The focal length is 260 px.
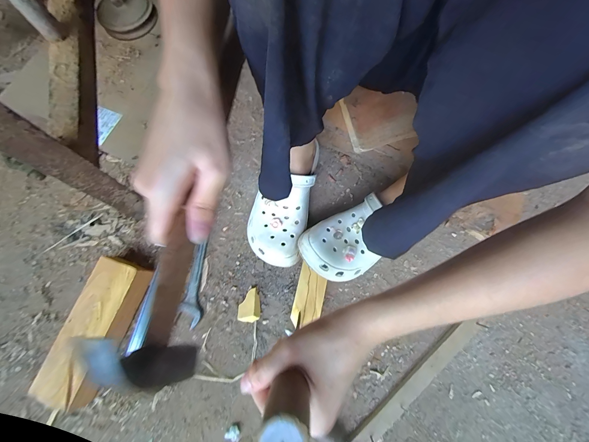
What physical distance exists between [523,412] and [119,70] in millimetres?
956

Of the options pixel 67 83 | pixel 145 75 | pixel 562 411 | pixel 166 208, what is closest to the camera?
pixel 166 208

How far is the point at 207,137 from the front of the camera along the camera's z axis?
19.4 centimetres

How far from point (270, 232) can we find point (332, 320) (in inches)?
8.78

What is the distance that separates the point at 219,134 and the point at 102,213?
399 mm

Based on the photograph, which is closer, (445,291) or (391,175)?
(445,291)

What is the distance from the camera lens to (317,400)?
7.83 inches

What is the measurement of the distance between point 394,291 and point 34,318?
0.56m

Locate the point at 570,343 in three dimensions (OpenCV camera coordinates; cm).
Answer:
(44.5, 19.8, 41.9)

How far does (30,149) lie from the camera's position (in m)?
0.26

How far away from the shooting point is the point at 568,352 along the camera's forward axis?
41.6cm

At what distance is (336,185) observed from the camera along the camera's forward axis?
1.663 feet

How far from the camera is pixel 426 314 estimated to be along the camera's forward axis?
20.9 centimetres

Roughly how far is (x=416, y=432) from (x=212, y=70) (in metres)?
0.54

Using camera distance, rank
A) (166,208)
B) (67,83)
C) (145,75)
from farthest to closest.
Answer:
(145,75), (67,83), (166,208)

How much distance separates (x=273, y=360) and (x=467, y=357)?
38.0cm

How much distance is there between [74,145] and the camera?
0.32m

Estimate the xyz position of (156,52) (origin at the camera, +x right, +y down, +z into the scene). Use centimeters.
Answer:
(-29.4, -36.0, 57.0)

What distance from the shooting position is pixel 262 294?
0.45 meters

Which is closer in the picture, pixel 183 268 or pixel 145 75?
pixel 183 268

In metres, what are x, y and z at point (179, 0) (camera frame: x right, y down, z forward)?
(-0.089, -0.170, 0.206)

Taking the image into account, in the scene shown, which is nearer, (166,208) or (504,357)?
(166,208)

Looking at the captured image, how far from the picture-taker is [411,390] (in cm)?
39.8
